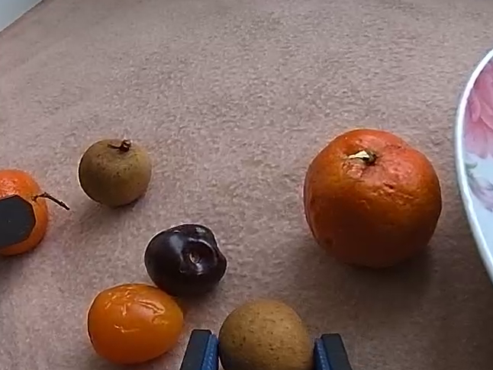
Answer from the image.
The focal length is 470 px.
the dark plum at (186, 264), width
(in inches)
about 0.9 inches
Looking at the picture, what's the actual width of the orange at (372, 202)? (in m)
about 0.039 meters
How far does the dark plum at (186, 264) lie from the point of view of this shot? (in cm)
about 13.9 centimeters
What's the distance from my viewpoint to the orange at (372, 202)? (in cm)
about 12.1 centimeters
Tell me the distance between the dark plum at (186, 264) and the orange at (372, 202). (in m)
about 0.057 meters
